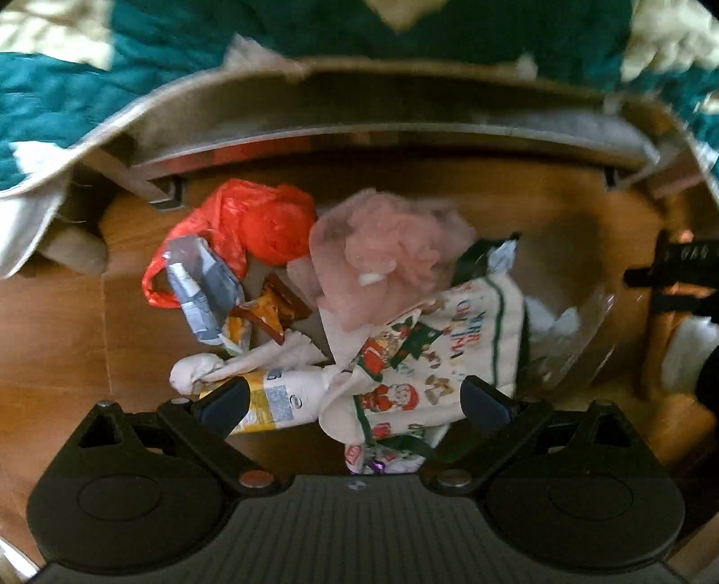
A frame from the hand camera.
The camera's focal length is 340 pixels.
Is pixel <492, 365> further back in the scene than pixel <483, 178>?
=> No
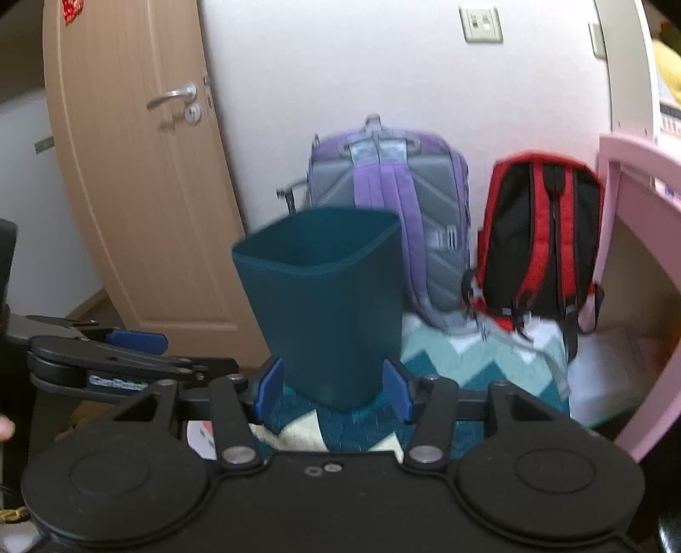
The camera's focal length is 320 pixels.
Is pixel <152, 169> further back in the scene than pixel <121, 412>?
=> Yes
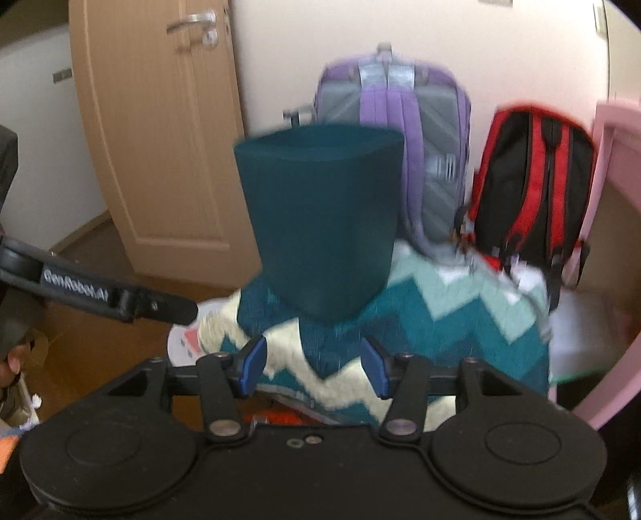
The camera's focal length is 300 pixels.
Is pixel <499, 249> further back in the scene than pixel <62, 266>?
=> Yes
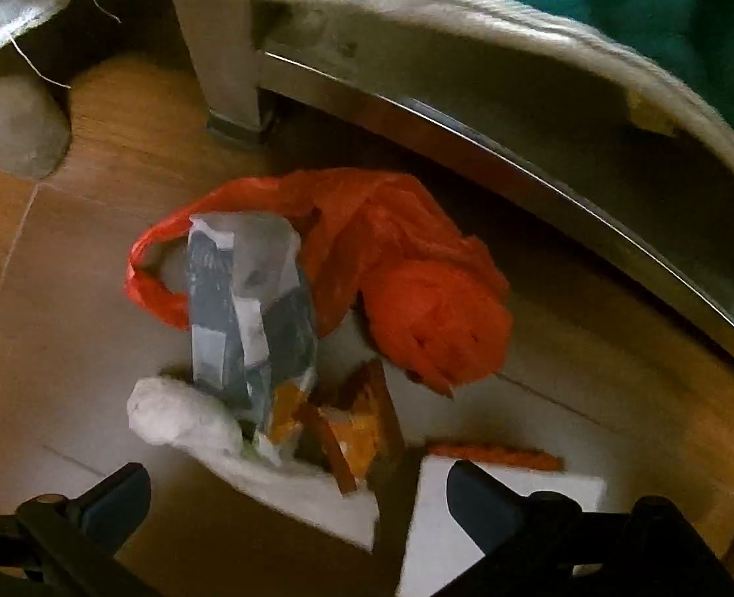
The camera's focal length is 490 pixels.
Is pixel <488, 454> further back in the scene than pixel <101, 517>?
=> Yes
